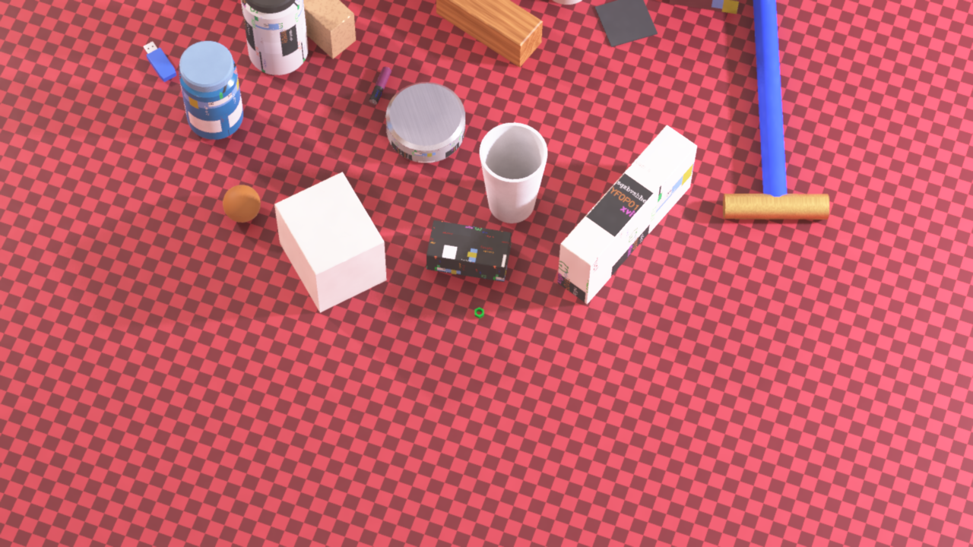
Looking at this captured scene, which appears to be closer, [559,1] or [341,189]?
[341,189]

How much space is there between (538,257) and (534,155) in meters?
0.11

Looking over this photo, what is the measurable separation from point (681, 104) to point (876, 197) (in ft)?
0.77

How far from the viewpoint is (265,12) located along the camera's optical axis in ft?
8.71

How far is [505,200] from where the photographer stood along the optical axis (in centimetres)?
263.5

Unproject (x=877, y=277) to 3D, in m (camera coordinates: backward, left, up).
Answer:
(-2.668, -0.412, -0.004)

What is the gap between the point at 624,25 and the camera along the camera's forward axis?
280.0 cm

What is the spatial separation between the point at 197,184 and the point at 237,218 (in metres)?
0.07

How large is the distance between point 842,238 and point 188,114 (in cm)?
70.8

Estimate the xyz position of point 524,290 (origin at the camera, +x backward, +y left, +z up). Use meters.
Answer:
(-2.658, -0.039, -0.018)

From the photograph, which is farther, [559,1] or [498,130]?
[559,1]

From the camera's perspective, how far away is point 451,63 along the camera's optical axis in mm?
2779

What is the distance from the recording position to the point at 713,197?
270.9cm

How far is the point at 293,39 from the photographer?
2712 mm

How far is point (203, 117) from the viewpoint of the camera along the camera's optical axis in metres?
2.69

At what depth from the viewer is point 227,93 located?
8.713 feet

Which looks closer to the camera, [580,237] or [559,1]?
[580,237]
